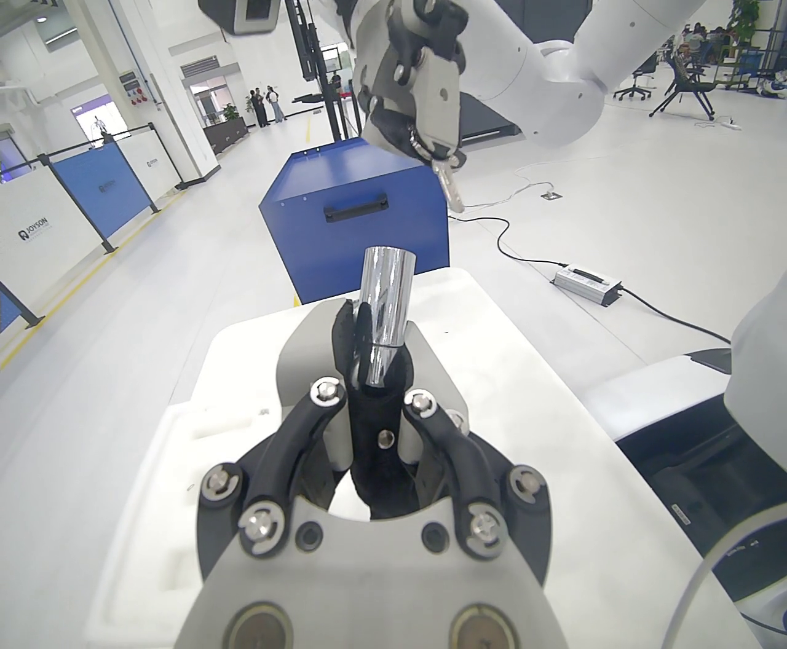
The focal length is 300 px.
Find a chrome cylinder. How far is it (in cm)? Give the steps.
Pixel: (389, 269)
Endpoints: (373, 386), (391, 248)
Size in pixels = sqrt((391 - 373)^2 + (386 - 248)^2) = 139 px
Real size: about 5.0 cm
Depth = focal length * real size / size in pixels = 300 * 5.0 / 139 = 10.8 cm
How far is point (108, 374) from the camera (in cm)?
165.1
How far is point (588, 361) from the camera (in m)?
1.122
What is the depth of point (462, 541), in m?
0.057
